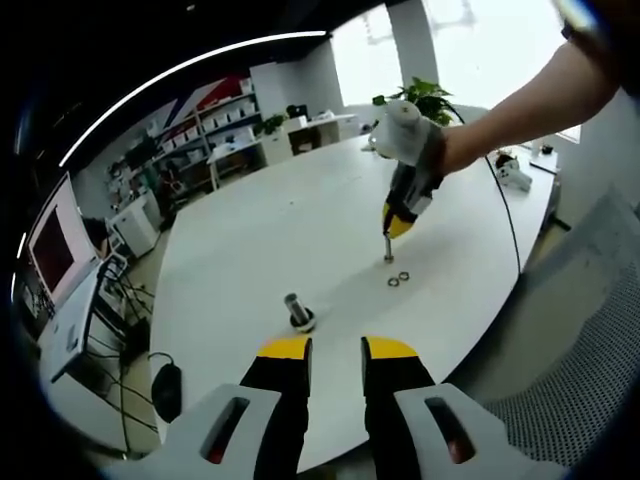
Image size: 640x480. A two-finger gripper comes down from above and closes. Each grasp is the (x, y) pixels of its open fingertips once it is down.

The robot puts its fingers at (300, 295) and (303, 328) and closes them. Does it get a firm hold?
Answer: Yes

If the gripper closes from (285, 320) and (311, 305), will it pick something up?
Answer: Yes

